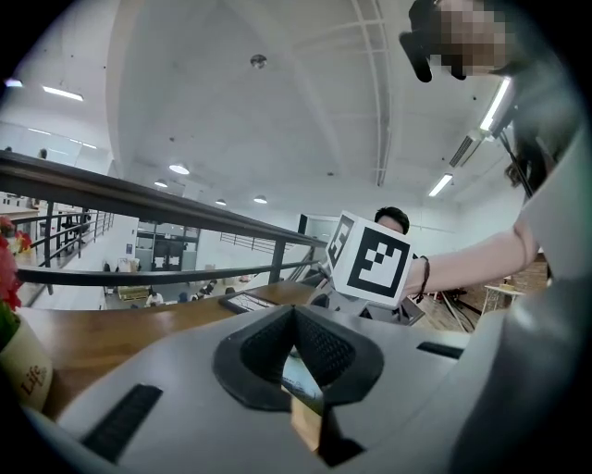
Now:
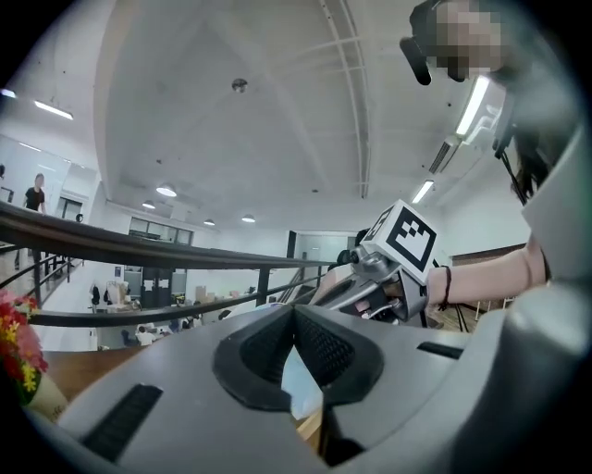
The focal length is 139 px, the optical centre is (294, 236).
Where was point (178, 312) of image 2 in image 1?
[190, 275]
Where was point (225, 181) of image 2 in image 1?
[238, 161]
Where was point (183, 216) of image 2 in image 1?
[195, 195]
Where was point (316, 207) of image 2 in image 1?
[330, 192]
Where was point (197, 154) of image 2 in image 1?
[211, 131]
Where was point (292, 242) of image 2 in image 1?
[303, 226]
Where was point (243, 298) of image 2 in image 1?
[258, 269]
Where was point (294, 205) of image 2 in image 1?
[307, 188]
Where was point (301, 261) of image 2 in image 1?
[314, 240]
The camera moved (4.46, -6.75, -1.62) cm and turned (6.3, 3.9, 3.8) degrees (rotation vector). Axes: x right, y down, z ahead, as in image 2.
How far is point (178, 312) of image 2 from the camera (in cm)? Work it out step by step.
Same point in image 1: (190, 275)
Lens distortion: too large to triangulate
Depth by eye: about 36.6 cm
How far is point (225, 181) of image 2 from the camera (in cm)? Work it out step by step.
Same point in image 1: (238, 161)
Lens distortion: too large to triangulate
Depth by eye: about 425.4 cm
